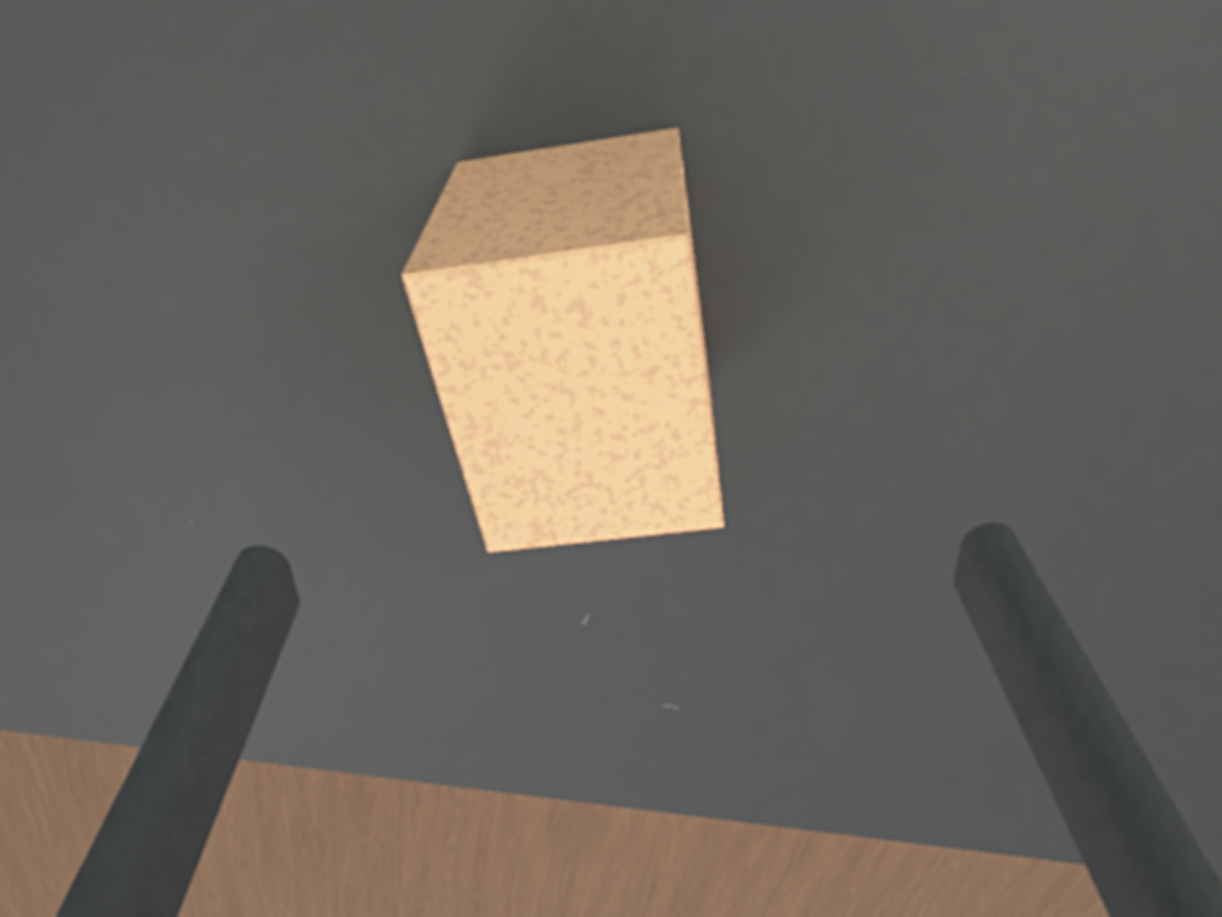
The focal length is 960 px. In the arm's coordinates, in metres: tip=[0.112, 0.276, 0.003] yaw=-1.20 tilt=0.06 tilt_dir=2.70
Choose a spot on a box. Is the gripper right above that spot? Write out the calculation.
Box: at (571, 342)
Spot straight below the gripper: (633, 273)
Error right in the picture ≈ -0.013 m
Error up in the picture ≈ -0.013 m
Picture right, in the arm's axes = (cos(yaw), sin(yaw)) = (cos(-1.20), sin(-1.20)) = (0.362, -0.932)
Picture up, in the arm's axes = (-sin(yaw), cos(yaw)) = (0.932, 0.362)
Move = error right × picture right + error up × picture up = -0.013 × (0.362, -0.932) + (-0.013) × (0.932, 0.362) = (-0.017, 0.007) m
New position = tip + move = (0.112, 0.276) + (-0.017, 0.007) = (0.095, 0.283) m
Length of the move = √((-0.017)² + 0.007²) = 0.018 m
Lined up (within 0.02 m)? 0.018 < 0.02, so yes
